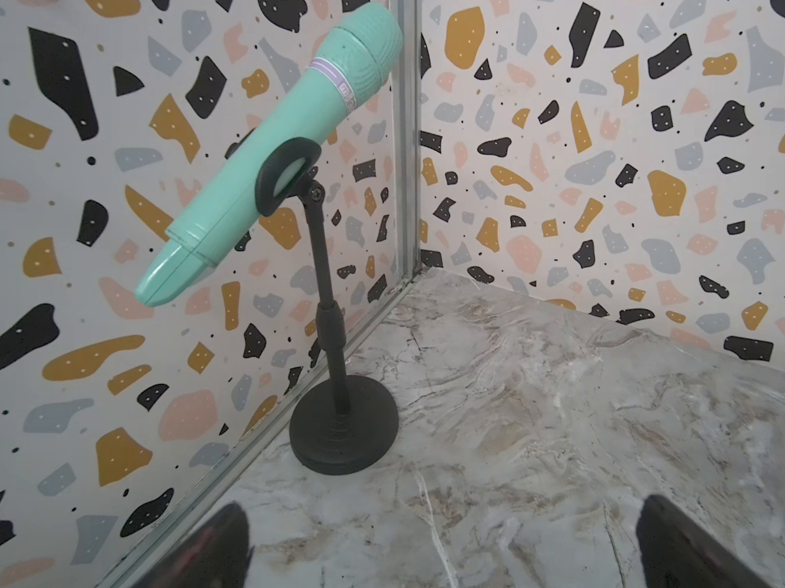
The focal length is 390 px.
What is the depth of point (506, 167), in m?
0.564
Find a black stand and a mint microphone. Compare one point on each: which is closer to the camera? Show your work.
Black stand: pixel (345, 418), depth ≈ 41.3 cm
Mint microphone: pixel (349, 70), depth ≈ 25.3 cm
Depths: 25.3 < 41.3
Closer: mint microphone
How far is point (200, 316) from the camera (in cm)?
38.0
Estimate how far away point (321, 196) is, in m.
0.285
